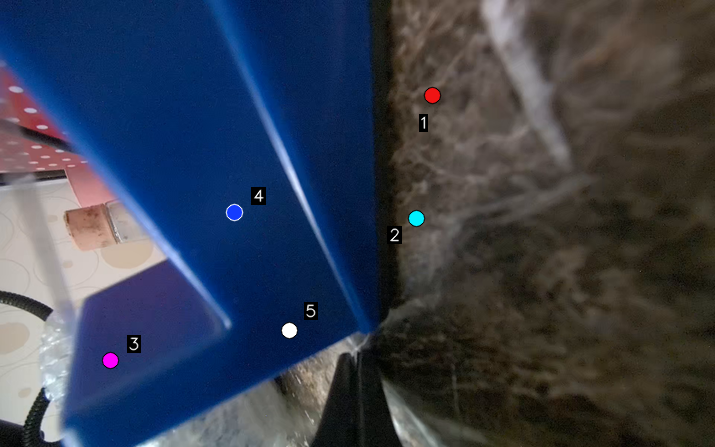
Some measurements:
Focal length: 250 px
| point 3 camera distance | 46 millimeters |
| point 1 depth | 52 millimeters |
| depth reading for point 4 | 43 millimeters |
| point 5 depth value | 55 millimeters |
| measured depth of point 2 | 63 millimeters |
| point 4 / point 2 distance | 41 millimeters |
